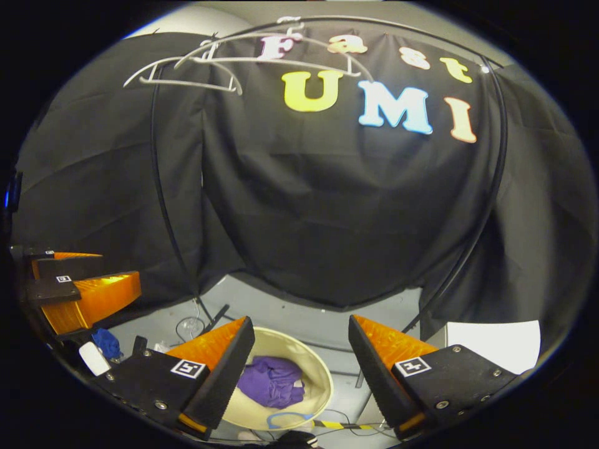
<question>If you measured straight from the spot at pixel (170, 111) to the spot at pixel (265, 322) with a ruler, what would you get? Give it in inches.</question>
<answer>Approximately 54.4 inches.</answer>
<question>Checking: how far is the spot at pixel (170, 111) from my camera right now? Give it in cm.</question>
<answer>About 74.4 centimetres from the camera.</answer>
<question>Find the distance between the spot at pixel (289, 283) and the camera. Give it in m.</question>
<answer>Its depth is about 1.100 metres.</answer>
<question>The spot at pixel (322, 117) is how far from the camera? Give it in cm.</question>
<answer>Around 83.3 centimetres.</answer>
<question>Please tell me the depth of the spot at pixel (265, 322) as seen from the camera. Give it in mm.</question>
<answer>Approximately 902 millimetres.</answer>
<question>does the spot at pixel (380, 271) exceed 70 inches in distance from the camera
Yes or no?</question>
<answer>No</answer>
